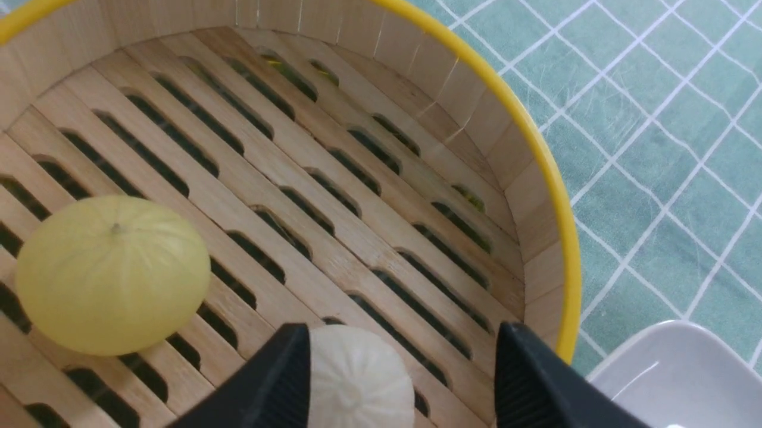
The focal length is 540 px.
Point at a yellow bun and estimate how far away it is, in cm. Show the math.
Location: (114, 274)
Edge pixels: (70, 204), (154, 344)
Size in pixels = √((154 − 70)² + (344 − 204)²) = 163 px
True size ≈ 5.2 cm
Distance = focal length × true size ÷ size in pixels = 540 × 5.2 ÷ 163 = 17.2 cm
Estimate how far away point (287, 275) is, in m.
0.214
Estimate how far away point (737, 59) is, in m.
0.381
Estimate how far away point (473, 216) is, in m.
0.246
